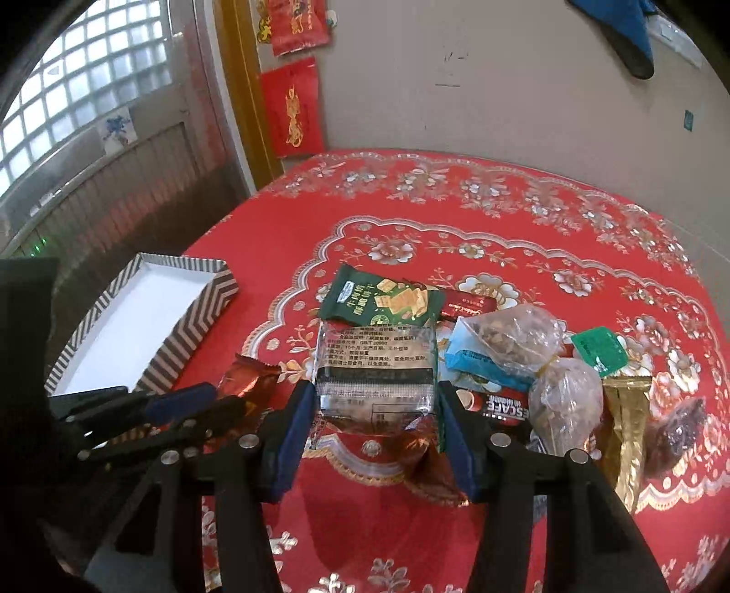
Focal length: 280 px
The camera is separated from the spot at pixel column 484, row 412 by 161 millimetres.
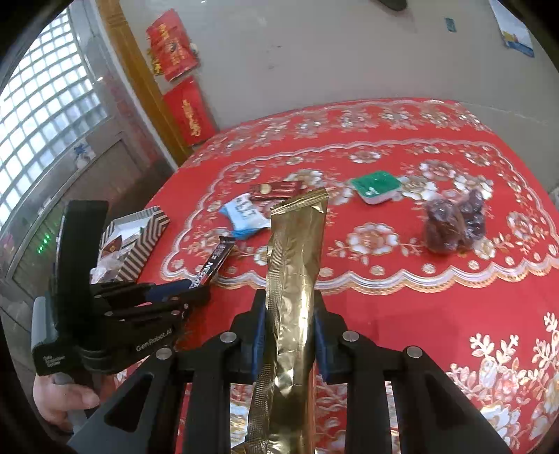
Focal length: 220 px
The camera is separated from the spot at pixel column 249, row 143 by 482 millimetres.
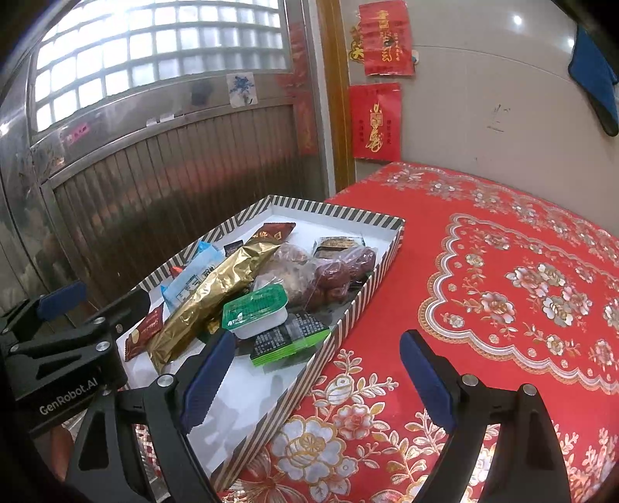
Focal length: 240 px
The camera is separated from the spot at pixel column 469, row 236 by 302 millimetres.
